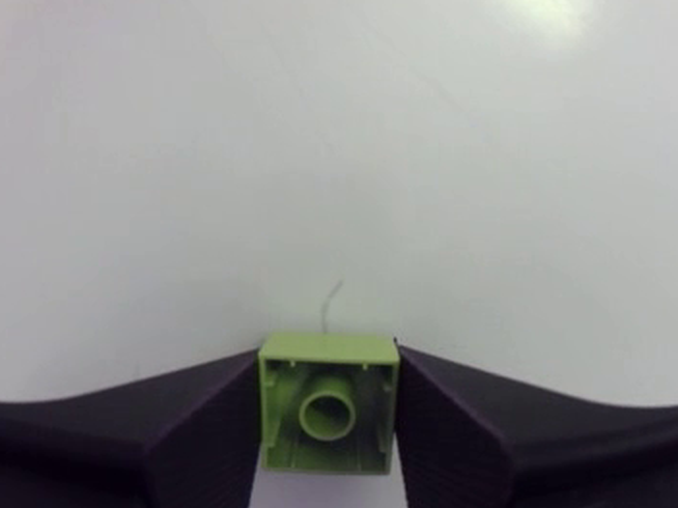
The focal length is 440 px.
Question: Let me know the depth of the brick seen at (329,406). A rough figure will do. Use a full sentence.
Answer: In camera coordinates, the brick seen at (329,406) has a depth of 11 cm.

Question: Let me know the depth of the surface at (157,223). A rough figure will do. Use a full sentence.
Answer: In camera coordinates, the surface at (157,223) has a depth of 12 cm.

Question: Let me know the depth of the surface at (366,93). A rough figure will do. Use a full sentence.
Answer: In camera coordinates, the surface at (366,93) has a depth of 11 cm.

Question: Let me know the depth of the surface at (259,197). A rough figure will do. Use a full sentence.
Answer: In camera coordinates, the surface at (259,197) has a depth of 11 cm.

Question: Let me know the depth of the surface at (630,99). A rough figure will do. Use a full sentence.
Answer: In camera coordinates, the surface at (630,99) has a depth of 11 cm.

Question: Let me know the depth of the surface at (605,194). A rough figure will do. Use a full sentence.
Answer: In camera coordinates, the surface at (605,194) has a depth of 11 cm.

